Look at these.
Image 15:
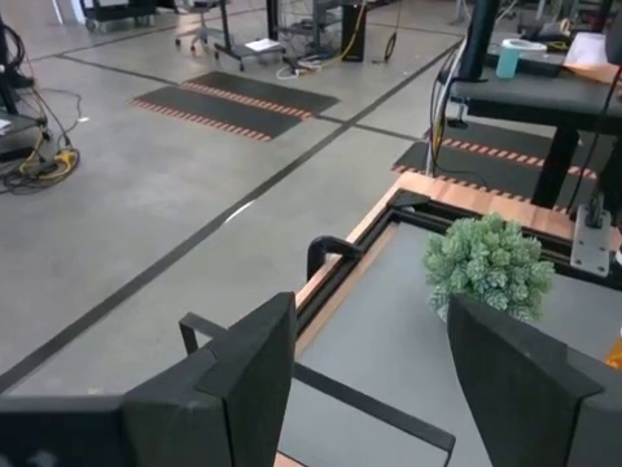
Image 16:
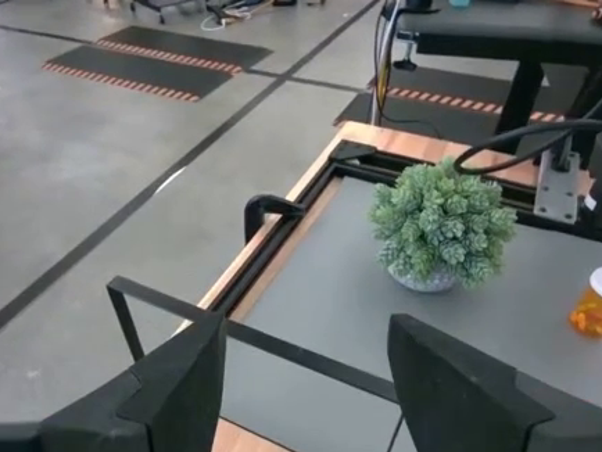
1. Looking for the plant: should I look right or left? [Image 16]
Right
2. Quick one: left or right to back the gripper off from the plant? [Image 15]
Left
